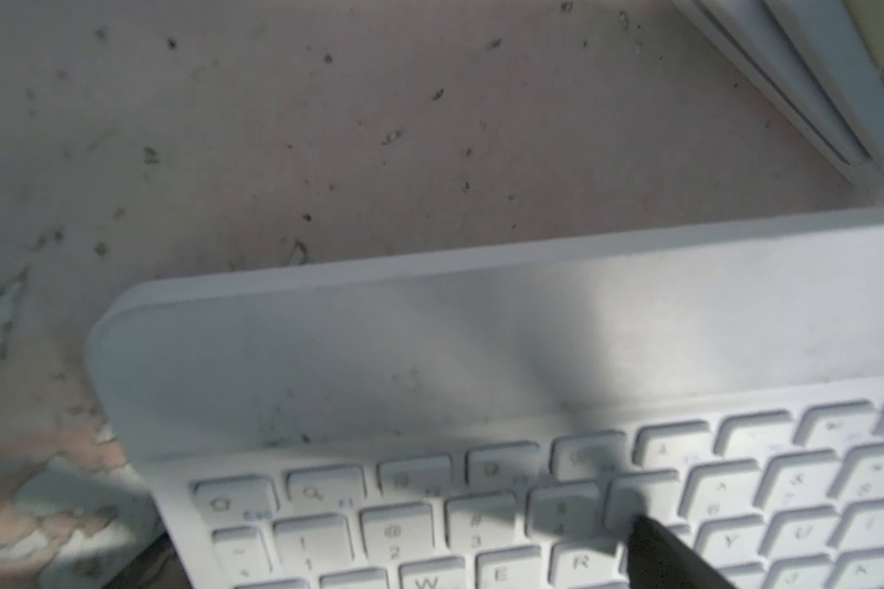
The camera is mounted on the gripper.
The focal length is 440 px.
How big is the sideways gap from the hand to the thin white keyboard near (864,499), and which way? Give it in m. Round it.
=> right 0.09 meters
